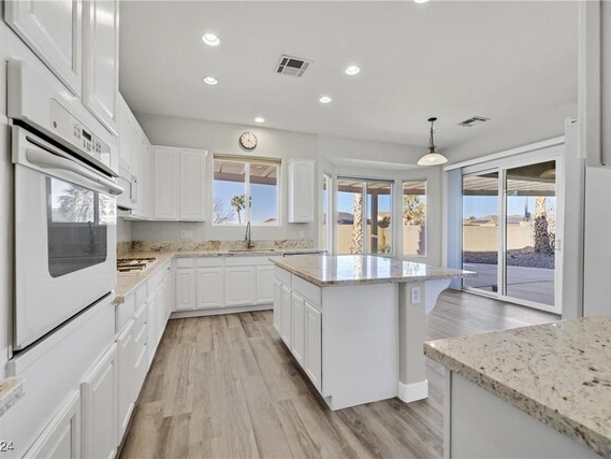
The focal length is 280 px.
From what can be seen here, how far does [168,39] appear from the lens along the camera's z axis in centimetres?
246

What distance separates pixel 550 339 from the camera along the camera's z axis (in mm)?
755

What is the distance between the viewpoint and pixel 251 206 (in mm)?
4701

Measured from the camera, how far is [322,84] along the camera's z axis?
3.28m

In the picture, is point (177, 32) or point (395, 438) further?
point (177, 32)

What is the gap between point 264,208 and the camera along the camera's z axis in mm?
4786

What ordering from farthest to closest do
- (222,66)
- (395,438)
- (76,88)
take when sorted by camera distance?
1. (222,66)
2. (395,438)
3. (76,88)

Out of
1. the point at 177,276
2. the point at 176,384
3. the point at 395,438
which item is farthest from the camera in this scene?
the point at 177,276

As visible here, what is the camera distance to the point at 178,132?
4.21 meters

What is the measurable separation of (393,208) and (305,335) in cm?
482

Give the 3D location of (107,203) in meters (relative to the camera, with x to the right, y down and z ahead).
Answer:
(-0.90, -0.12, 1.23)

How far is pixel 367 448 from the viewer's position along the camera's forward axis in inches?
62.3

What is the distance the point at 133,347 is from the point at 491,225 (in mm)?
5847

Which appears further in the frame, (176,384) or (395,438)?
(176,384)

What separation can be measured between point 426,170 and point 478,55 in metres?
3.56

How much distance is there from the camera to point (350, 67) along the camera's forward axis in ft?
9.64

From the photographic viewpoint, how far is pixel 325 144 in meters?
5.13

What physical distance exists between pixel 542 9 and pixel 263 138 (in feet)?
11.6

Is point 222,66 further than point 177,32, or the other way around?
point 222,66

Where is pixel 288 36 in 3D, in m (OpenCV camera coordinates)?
(-0.16, -1.71, 2.44)

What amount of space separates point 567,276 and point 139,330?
249cm

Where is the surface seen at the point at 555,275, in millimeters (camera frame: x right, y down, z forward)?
(3731, 690, 4281)

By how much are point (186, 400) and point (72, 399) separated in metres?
1.29
